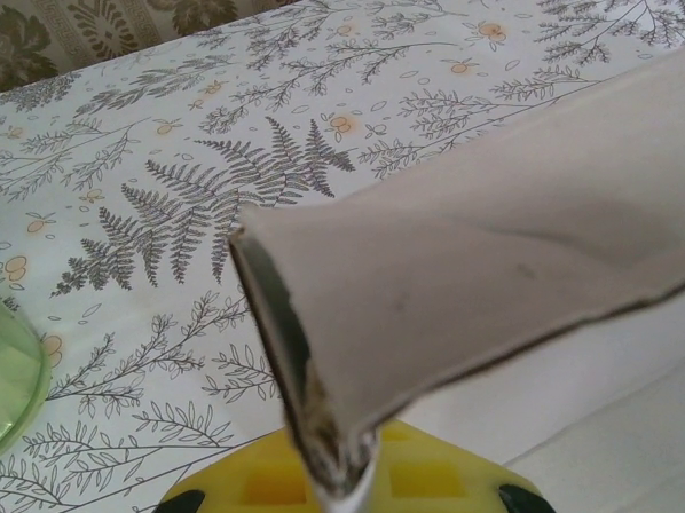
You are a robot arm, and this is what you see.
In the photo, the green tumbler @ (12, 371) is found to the left of the gripper.
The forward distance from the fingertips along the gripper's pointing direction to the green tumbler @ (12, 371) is 2.4 in.
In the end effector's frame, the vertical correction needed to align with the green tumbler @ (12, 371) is 1.2 in down.
